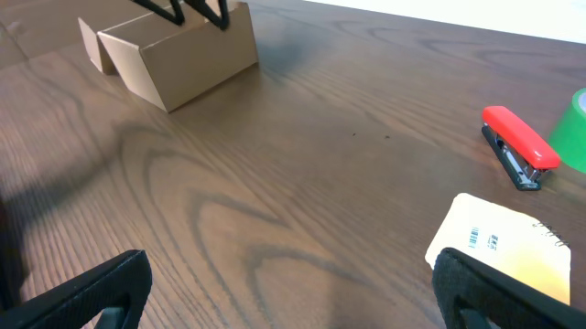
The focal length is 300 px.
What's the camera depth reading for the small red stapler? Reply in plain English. Looking through the camera, the small red stapler is about 0.259 m away.
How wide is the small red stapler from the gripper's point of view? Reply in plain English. Width-wise, the small red stapler comes in at 0.040 m.
